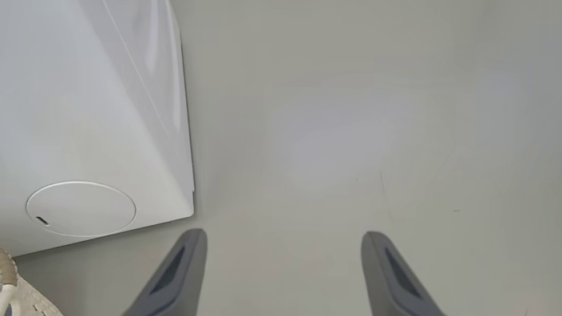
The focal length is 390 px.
The surface at (387, 165) is more remote from the camera than the surface at (75, 57) by 224 mm.
Between the washing machine @ (0, 89) and the surface at (261, 121), the one that comes first in depth is the washing machine @ (0, 89).
Measured from the camera, the surface at (14, 244) is 440 mm away.
The surface at (237, 262) lies at roughly 445 mm from the camera.
Looking through the camera, the surface at (115, 219) is about 448 mm away.
From the lens, the surface at (1, 250) is about 318 mm away.
